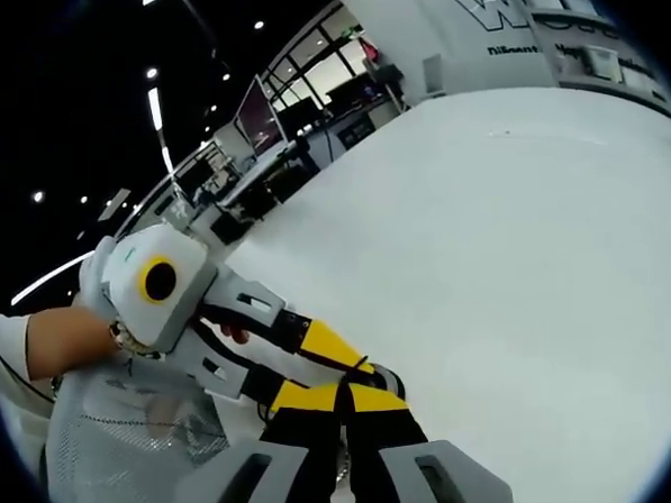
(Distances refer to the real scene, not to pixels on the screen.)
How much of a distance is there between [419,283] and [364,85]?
2667 millimetres

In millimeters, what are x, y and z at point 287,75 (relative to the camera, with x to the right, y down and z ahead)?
(-859, -3058, 3231)

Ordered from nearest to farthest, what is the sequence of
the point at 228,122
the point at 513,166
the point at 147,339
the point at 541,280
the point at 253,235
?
the point at 147,339, the point at 541,280, the point at 513,166, the point at 253,235, the point at 228,122

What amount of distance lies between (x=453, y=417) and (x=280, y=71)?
4.650m

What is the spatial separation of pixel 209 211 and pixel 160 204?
2024 millimetres

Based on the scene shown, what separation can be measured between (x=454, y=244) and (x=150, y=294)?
0.777 ft

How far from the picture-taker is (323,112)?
7.885 feet

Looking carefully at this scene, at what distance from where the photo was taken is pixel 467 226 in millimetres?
206

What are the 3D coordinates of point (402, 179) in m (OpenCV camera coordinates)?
(0.104, -0.115, 0.351)

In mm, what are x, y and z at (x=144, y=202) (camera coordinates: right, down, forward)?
(-4045, -1113, 3763)

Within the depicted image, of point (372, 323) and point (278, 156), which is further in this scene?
point (278, 156)

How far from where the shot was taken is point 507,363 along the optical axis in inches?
4.06

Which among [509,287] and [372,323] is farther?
[372,323]

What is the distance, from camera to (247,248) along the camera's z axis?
19.92 inches

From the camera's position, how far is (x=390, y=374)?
12.9 centimetres

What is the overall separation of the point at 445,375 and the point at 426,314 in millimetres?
51

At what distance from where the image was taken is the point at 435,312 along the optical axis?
0.529 ft

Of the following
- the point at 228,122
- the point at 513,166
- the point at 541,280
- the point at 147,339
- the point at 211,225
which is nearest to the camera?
the point at 147,339

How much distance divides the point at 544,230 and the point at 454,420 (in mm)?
170

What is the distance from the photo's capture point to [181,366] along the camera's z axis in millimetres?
120

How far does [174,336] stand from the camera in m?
0.124

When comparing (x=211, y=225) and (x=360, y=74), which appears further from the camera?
(x=211, y=225)

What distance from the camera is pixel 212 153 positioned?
4240 mm
